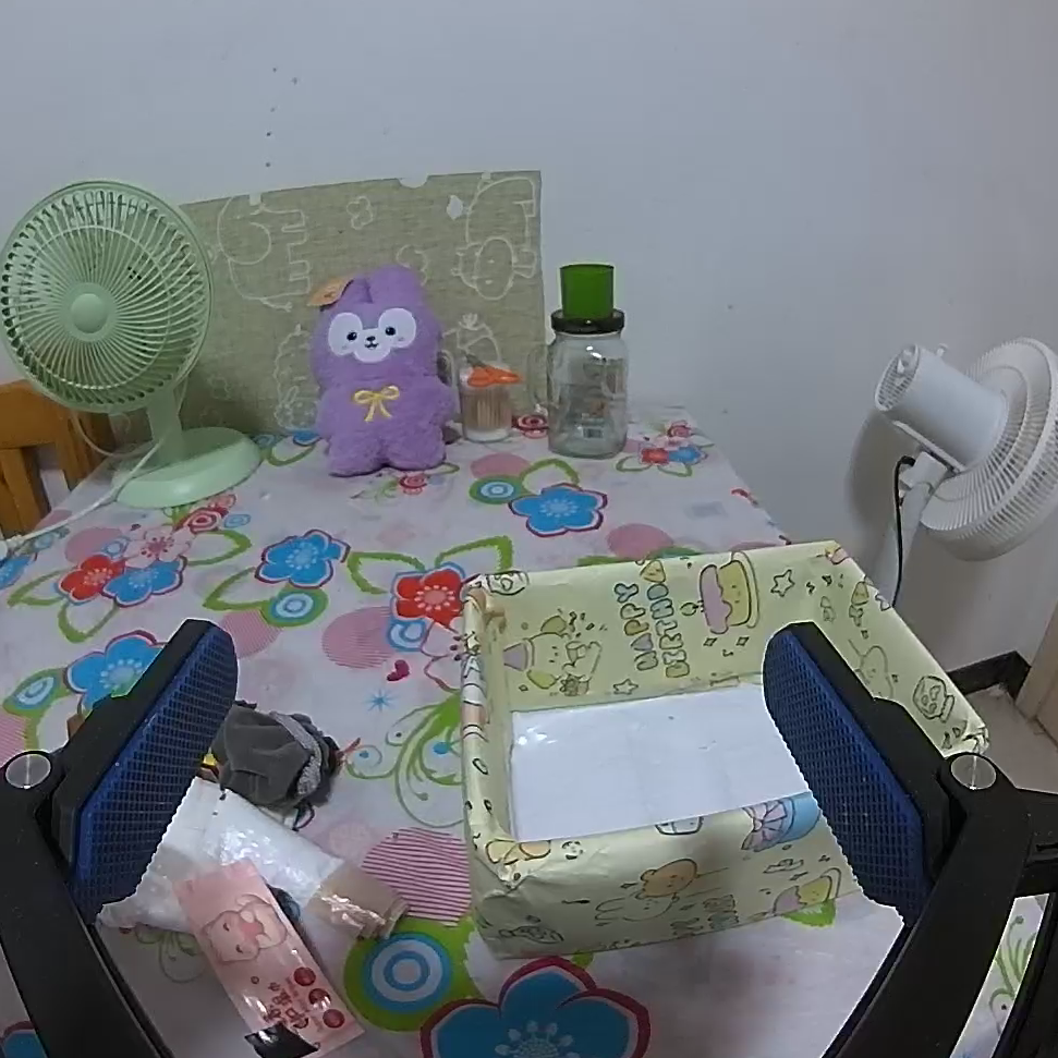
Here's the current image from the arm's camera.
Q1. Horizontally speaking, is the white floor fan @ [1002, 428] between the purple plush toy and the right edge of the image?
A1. yes

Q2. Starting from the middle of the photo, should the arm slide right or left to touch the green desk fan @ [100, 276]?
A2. left

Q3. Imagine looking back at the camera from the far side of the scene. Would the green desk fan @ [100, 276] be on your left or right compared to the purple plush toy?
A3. right

